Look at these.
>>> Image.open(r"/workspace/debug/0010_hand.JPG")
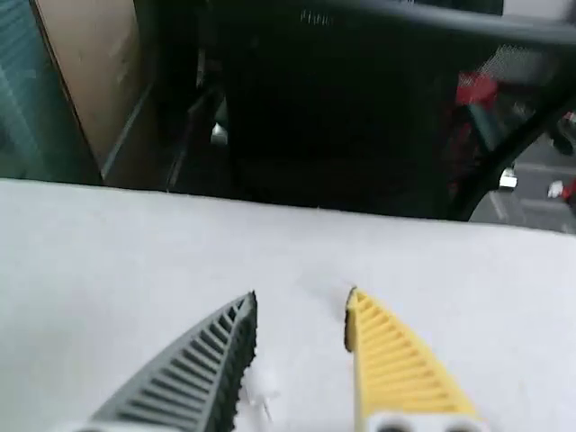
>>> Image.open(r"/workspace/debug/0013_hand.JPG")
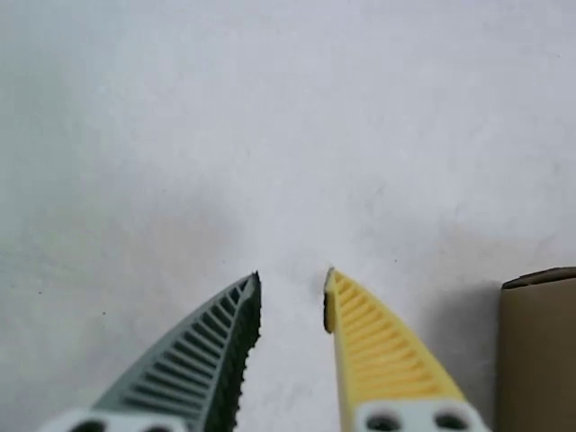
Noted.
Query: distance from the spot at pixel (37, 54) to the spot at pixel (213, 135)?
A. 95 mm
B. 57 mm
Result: A
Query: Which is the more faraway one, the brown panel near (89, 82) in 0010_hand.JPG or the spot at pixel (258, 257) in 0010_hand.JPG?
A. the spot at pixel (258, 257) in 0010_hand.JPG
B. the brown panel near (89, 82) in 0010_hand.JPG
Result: B
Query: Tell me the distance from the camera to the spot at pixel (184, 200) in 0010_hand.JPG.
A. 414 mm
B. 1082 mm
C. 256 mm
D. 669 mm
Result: A
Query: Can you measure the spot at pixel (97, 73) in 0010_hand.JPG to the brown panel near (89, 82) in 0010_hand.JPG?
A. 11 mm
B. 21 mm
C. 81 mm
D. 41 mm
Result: D
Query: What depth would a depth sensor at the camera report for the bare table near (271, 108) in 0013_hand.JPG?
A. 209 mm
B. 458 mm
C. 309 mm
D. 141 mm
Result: A
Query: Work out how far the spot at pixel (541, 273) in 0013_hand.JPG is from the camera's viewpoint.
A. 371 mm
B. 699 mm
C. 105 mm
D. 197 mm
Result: D
